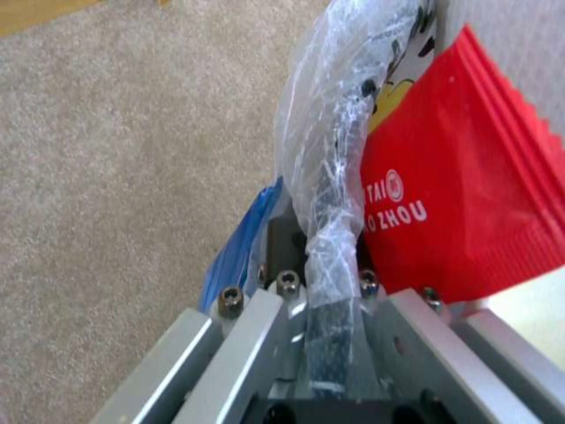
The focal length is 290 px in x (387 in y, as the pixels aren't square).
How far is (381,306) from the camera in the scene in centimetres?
8.9

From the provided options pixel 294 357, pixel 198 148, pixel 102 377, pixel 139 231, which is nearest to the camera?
pixel 294 357

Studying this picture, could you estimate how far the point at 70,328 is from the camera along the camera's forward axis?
0.33 meters

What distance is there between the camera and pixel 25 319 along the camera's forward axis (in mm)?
320

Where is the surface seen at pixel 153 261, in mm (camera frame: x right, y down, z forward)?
(-175, 49, 391)

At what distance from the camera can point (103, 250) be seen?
1.222ft

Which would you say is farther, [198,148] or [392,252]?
[198,148]

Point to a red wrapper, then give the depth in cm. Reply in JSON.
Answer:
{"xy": [465, 195], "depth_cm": 7.6}

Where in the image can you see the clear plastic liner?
(335, 135)

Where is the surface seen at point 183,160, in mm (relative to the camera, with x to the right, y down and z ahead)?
(-158, -63, 460)

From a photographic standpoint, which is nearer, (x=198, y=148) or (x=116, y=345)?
(x=116, y=345)

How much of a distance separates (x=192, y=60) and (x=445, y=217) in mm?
549

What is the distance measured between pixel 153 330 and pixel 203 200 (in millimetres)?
159

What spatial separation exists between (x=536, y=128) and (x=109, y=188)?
451 millimetres

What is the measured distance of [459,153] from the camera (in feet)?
0.24

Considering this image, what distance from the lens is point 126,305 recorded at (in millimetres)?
361

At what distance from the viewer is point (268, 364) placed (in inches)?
3.23

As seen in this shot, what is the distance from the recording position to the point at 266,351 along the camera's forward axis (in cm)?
7.9

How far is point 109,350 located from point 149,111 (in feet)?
0.91
